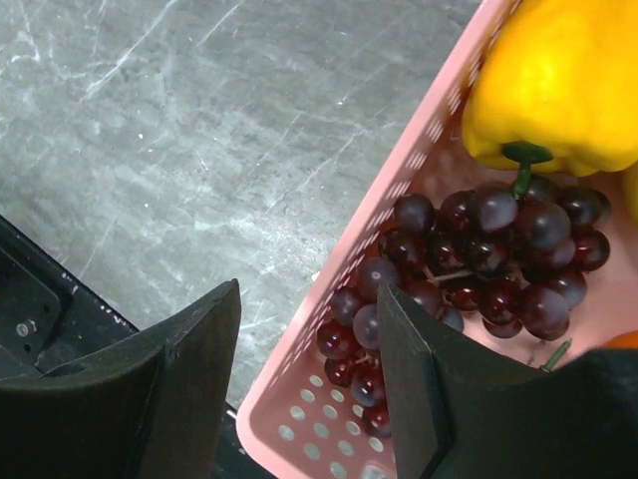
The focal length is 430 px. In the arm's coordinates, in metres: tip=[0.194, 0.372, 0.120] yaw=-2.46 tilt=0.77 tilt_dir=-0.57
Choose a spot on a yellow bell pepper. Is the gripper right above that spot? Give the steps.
Yellow bell pepper: pixel (574, 92)
Going straight down, the gripper lands at: (328, 276)
Gap right in the image ≈ 0.084 m
Gap up in the image ≈ 0.069 m
Image right, in the arm's axes = (cos(yaw), sin(yaw)) = (cos(-2.46), sin(-2.46)) = (-0.777, -0.630)
Image up, in the arm's axes = (-sin(yaw), cos(yaw)) = (0.630, -0.777)
Move = gap right · image right + gap up · image up = 0.084 · (-0.777, -0.630) + 0.069 · (0.630, -0.777) = (-0.022, -0.107) m
New position = tip + move = (0.194, 0.372) + (-0.022, -0.107) = (0.172, 0.265) m
Length of the move = √((-0.022)² + (-0.107)²) = 0.109 m
Lined up (within 0.02 m)? 0.109 ≥ 0.02, so no
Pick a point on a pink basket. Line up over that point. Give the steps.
Pink basket: pixel (301, 436)
Going straight down, the gripper lands at: (328, 276)
Gap right in the image ≈ -0.020 m
Gap up in the image ≈ -0.085 m
Image right, in the arm's axes = (cos(yaw), sin(yaw)) = (cos(-2.46), sin(-2.46)) = (-0.777, -0.630)
Image up, in the arm's axes = (-sin(yaw), cos(yaw)) = (0.630, -0.777)
Move = gap right · image right + gap up · image up = -0.020 · (-0.777, -0.630) + (-0.085) · (0.630, -0.777) = (-0.038, 0.079) m
New position = tip + move = (0.194, 0.372) + (-0.038, 0.079) = (0.156, 0.451) m
Length of the move = √((-0.038)² + 0.079²) = 0.088 m
Lined up before moving (within 0.02 m)? 0.088 ≥ 0.02, so no
